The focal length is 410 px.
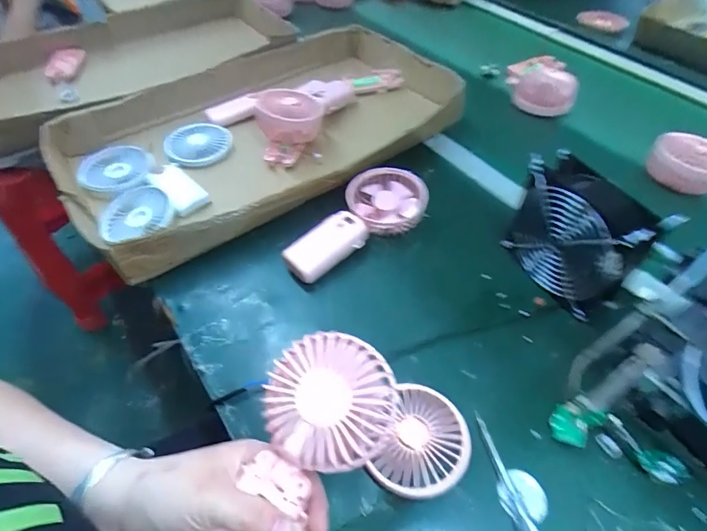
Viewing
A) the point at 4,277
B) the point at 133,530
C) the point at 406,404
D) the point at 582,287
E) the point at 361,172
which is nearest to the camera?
the point at 133,530

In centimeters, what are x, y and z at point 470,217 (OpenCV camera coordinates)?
(15.6, -6.4, 55.3)

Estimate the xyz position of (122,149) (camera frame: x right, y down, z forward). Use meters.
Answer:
(-0.313, -0.157, 0.562)

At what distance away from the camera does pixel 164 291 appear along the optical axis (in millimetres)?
445

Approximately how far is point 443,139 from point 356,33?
0.251 m

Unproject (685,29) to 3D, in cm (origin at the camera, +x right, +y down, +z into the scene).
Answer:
(62.0, -44.0, 77.4)

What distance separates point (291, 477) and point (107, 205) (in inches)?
16.54

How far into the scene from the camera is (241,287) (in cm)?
44.8

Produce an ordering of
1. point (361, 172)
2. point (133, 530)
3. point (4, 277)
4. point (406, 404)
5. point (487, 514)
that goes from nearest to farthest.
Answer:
point (133, 530) → point (487, 514) → point (406, 404) → point (361, 172) → point (4, 277)

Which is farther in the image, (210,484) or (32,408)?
(32,408)

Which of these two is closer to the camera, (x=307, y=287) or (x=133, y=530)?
(x=133, y=530)

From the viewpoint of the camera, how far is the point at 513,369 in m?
0.393

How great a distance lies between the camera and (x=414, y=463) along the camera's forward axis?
1.060 ft

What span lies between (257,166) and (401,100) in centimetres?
26.6

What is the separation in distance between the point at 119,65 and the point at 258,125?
1.239 feet

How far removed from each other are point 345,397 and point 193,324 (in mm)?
227

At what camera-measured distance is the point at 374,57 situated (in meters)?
0.738

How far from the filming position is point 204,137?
0.577 meters

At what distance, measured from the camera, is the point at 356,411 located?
0.836ft

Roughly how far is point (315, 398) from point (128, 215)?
374 millimetres

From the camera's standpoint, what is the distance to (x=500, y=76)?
0.723 meters

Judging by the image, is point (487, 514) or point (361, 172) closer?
point (487, 514)

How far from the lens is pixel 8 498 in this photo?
210 millimetres
